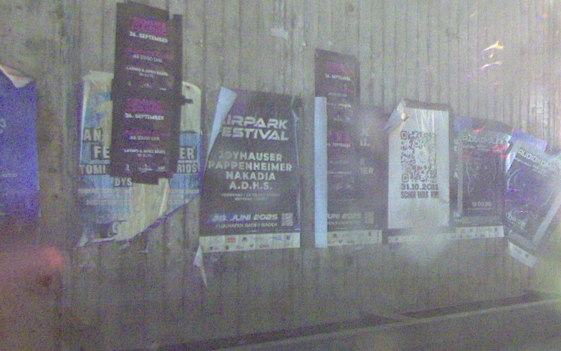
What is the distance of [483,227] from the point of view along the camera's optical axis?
3.76m

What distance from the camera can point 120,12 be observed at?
2.50m

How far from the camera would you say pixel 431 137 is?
3.53 metres

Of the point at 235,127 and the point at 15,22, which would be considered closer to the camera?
the point at 15,22

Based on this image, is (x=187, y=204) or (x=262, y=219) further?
(x=262, y=219)

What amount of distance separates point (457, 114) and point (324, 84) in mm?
1135

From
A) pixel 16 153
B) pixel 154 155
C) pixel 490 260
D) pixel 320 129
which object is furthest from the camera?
pixel 490 260

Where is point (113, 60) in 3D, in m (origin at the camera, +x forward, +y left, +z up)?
(2.51, 0.78, 0.51)

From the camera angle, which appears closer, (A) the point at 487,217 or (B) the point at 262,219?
(B) the point at 262,219

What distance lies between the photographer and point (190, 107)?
2731 millimetres

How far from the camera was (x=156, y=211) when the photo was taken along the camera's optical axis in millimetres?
2623

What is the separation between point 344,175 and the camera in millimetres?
3179

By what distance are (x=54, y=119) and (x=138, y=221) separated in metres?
0.58

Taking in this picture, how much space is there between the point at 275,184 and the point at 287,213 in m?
0.18

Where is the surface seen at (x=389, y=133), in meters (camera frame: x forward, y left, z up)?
(3.36, -0.72, 0.26)

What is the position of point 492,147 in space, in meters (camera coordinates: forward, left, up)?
(3.79, -1.58, 0.20)

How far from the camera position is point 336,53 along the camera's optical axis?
315cm

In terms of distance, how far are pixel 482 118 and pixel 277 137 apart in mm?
1714

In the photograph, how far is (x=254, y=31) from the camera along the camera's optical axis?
2889mm

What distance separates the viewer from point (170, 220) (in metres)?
2.65

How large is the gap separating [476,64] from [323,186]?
5.27ft

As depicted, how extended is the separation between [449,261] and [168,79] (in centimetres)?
223

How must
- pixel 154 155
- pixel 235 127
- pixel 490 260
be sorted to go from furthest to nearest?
1. pixel 490 260
2. pixel 235 127
3. pixel 154 155
